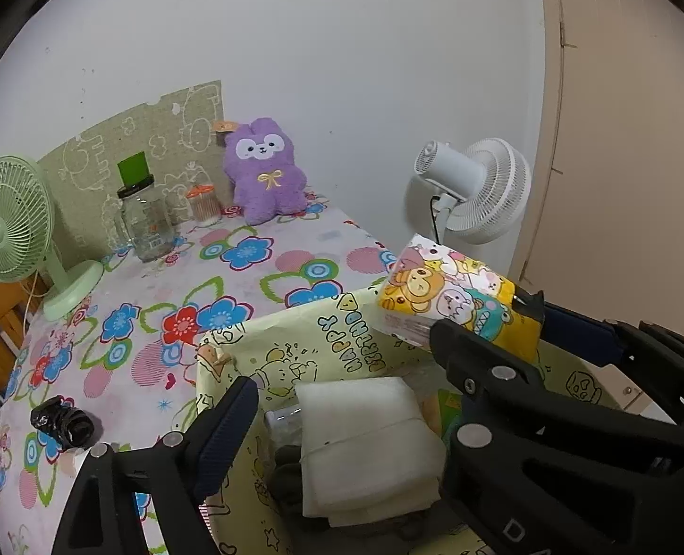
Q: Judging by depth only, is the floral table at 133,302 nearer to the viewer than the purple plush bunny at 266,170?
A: yes
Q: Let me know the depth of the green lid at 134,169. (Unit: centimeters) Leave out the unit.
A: 36.5
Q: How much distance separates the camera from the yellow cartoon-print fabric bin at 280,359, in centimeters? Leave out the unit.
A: 17.4
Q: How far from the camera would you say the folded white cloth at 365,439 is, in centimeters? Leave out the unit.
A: 12.7
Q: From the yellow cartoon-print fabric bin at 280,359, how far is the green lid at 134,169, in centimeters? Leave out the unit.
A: 42.8
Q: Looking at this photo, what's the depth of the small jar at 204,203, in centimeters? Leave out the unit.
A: 50.3
